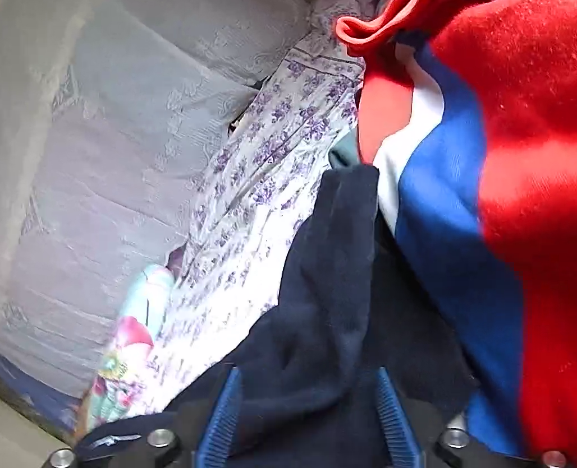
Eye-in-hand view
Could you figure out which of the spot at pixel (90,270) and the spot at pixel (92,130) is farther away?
the spot at pixel (90,270)

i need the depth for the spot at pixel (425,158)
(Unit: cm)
12.2 centimeters

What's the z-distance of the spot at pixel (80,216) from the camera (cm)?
93.6 centimeters

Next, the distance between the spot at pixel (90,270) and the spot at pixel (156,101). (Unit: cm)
60.9 centimeters

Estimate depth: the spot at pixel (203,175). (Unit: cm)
84.4 centimeters

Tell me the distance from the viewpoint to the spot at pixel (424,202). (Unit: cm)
11.2 centimeters

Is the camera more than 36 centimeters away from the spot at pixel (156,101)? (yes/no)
yes

